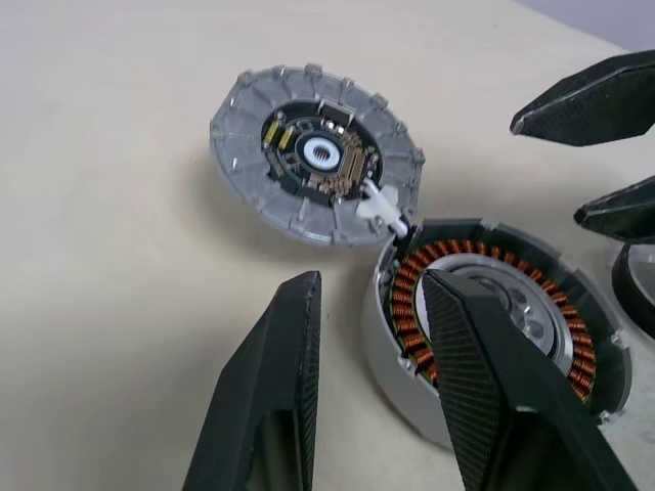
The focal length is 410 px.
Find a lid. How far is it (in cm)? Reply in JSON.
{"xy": [308, 145], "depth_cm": 17.0}
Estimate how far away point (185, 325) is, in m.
0.146
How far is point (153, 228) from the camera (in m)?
0.172
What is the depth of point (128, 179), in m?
0.187
